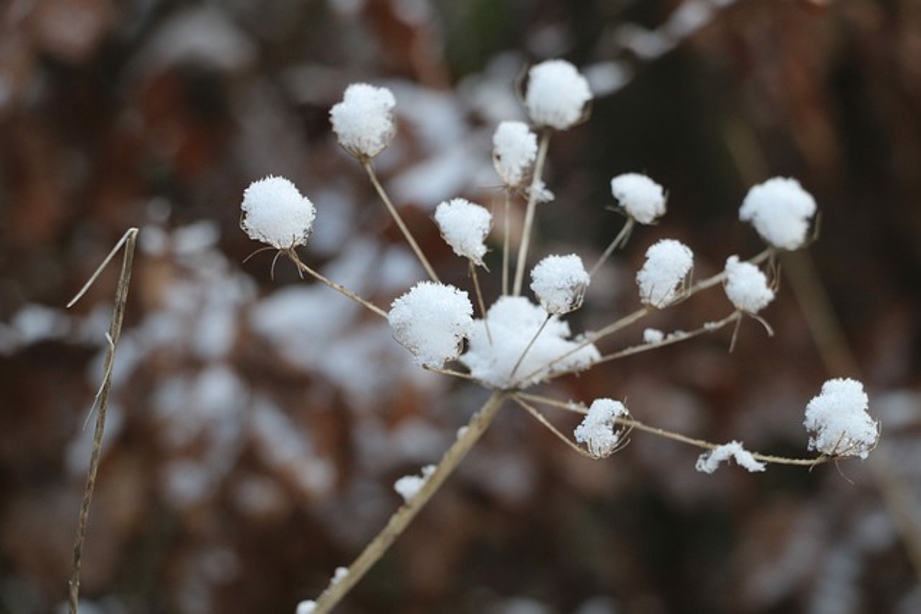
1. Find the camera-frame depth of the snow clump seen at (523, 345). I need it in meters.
0.247
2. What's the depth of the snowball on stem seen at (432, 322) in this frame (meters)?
0.218
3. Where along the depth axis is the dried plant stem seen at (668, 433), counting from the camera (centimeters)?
22.2
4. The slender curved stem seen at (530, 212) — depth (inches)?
9.9
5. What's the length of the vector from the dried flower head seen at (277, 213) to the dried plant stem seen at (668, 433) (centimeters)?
6.6
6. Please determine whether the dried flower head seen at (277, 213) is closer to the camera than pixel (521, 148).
Yes
